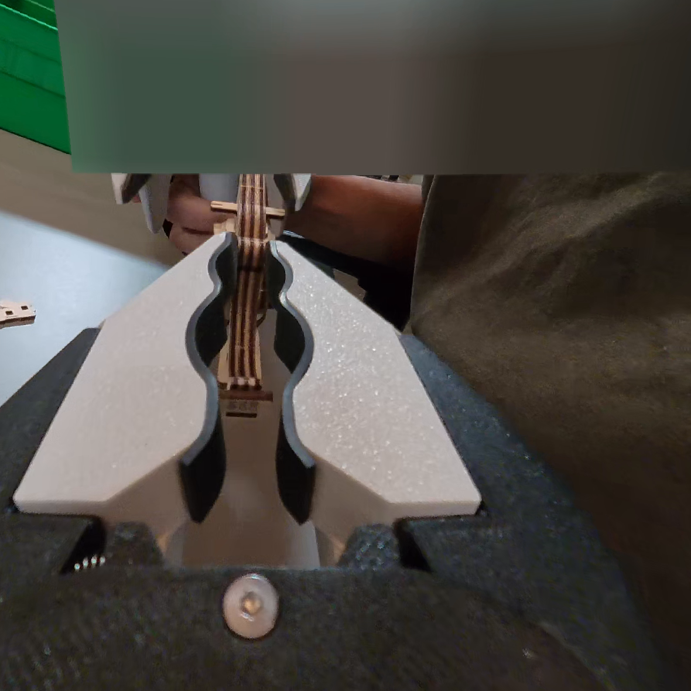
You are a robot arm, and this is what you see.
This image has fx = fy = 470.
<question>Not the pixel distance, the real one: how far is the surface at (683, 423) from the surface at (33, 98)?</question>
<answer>463 mm</answer>
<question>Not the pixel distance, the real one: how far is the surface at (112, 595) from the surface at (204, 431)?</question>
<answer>26 mm</answer>
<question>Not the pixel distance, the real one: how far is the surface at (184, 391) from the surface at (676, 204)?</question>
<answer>186 mm</answer>
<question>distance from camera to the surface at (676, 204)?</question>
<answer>185 mm</answer>
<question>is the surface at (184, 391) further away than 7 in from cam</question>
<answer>no</answer>
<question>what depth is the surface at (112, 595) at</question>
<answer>51 mm</answer>
